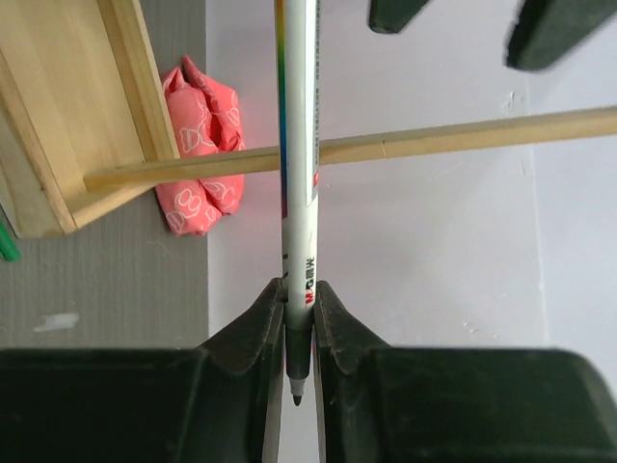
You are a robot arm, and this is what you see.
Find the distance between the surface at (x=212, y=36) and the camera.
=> 31 in, roughly.
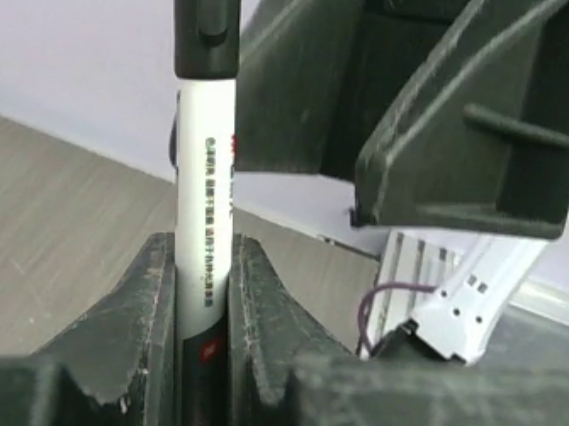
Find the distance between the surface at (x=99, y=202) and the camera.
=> 33 in, roughly.
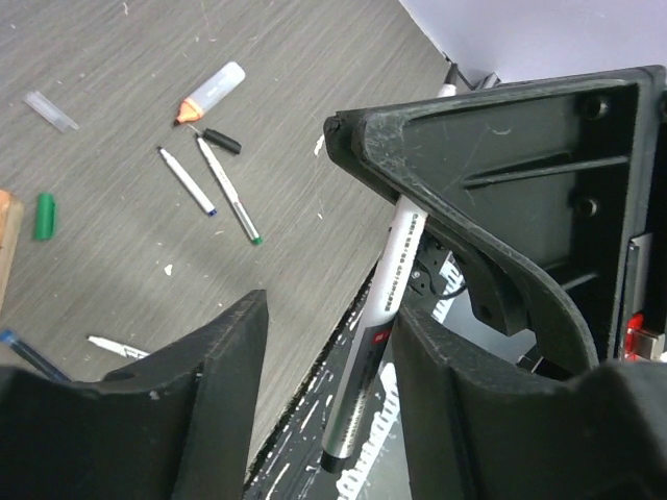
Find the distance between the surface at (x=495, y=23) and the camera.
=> 24 in, roughly.
